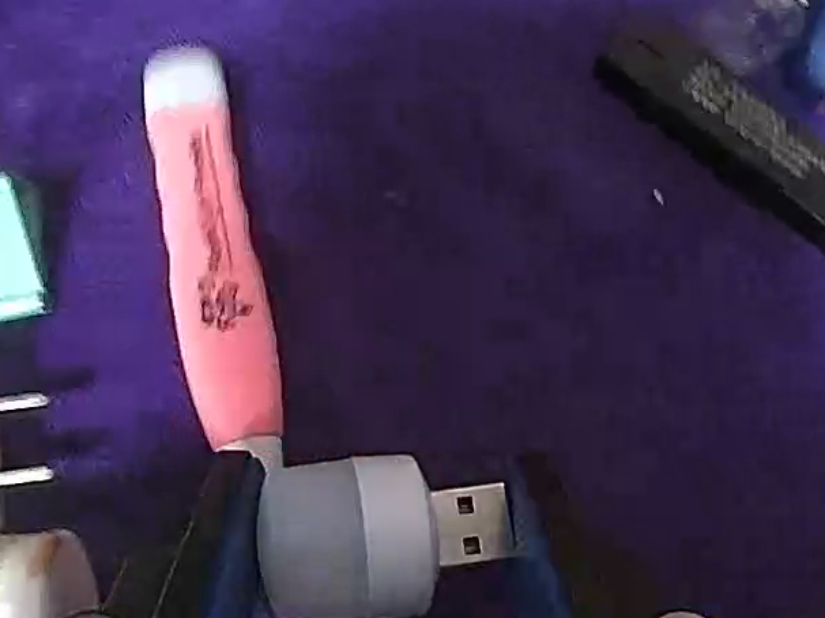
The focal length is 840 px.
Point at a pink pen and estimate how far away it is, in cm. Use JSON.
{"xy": [218, 291], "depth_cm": 13.9}
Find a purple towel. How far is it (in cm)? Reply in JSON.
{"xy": [498, 267], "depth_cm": 15.7}
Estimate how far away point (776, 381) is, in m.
0.149
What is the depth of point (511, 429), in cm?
14.3
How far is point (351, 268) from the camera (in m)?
0.155
